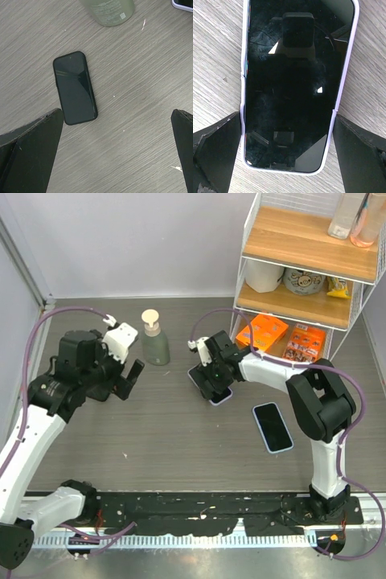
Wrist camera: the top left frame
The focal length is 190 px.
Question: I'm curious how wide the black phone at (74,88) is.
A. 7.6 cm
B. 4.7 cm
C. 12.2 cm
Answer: A. 7.6 cm

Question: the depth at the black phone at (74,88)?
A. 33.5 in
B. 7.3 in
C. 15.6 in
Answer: C. 15.6 in

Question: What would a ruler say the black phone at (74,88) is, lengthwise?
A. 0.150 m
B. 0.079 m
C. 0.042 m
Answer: A. 0.150 m

